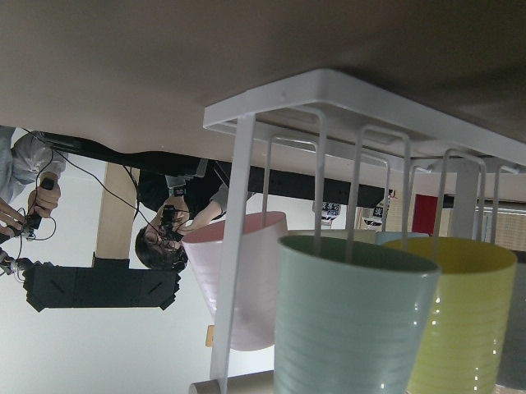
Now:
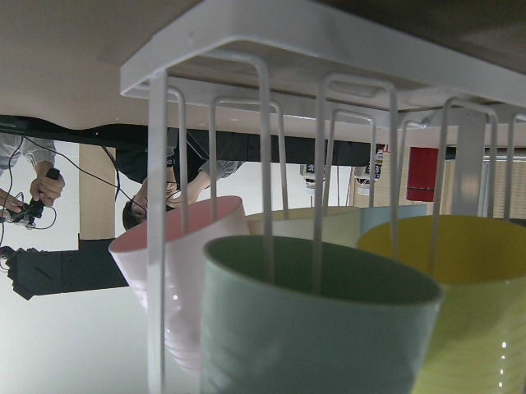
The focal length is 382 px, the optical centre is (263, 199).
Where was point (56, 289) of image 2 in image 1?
[67, 303]
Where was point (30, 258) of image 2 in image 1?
[47, 271]
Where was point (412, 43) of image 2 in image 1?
[425, 109]
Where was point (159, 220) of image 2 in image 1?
[240, 216]
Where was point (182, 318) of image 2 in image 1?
[236, 299]
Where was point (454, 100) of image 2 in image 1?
[452, 151]
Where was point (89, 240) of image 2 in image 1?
[105, 258]
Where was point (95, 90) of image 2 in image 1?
[168, 122]
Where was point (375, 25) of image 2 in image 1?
[401, 97]
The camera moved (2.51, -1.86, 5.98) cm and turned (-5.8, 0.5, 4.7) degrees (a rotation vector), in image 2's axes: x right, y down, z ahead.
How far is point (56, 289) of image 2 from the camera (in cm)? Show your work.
Match in image 1: (67, 303)
Lens distortion: small
With the camera's turn undone = (67, 303) rotated by (5.8, -0.5, -4.7) degrees = (75, 278)
Shift in x = 75 − 56 = 19 px
Pixels from centre = 75 − 263 = -188 px
Depth = (focal length × move right − pixels from centre × move ahead) ÷ shift = (382 × 2.51 − (-188) × 5.98) ÷ 19 = (958.82 − (-1124.24)) ÷ 19 = 2083.06 ÷ 19 = 109.6 cm
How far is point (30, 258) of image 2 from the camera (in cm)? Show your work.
Match in image 1: (47, 271)
Lens distortion: small
With the camera's turn undone = (47, 271) rotated by (5.8, -0.5, -4.7) degrees = (51, 249)
Shift in x = 51 − 30 = 21 px
Pixels from centre = 51 − 263 = -212 px
Depth = (focal length × move right − pixels from centre × move ahead) ÷ shift = (382 × 2.51 − (-212) × 5.98) ÷ 21 = (958.82 − (-1267.76)) ÷ 21 = 2226.58 ÷ 21 = 106.0 cm
